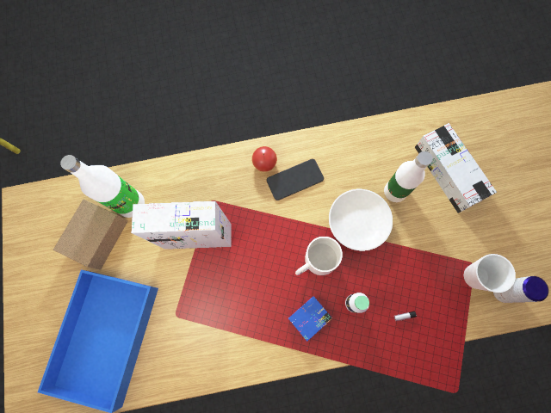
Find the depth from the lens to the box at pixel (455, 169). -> 37.7 inches
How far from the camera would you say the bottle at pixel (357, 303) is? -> 33.4 inches
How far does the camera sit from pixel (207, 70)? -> 82.0 inches
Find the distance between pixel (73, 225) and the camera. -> 37.7 inches
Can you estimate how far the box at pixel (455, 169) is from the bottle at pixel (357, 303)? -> 16.2 inches
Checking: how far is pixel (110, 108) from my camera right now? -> 80.5 inches
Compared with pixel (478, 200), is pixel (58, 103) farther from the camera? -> Yes
